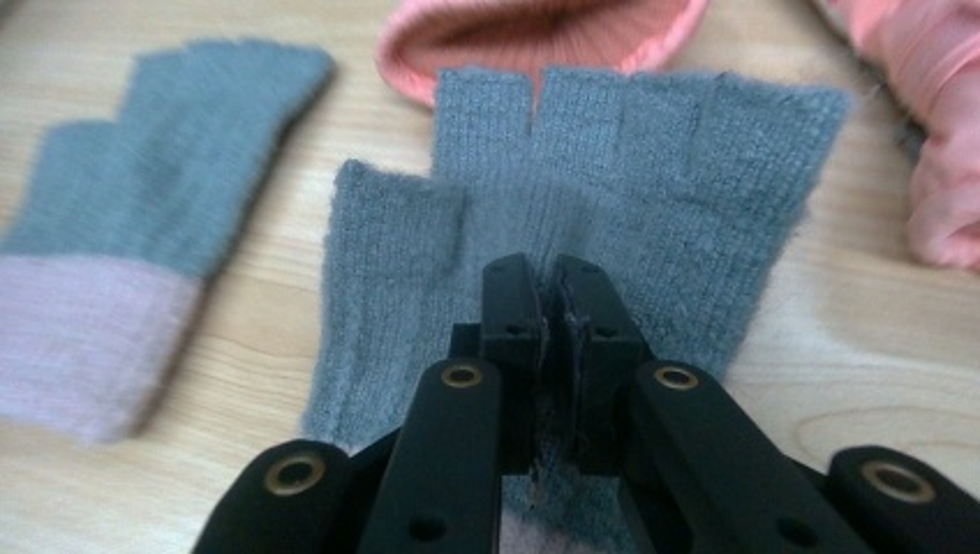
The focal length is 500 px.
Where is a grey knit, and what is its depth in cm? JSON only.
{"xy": [650, 178], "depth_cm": 8.5}
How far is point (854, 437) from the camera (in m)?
0.12
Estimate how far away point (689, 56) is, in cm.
17.5
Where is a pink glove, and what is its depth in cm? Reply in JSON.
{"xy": [509, 35], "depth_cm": 15.4}
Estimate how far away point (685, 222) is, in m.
0.08
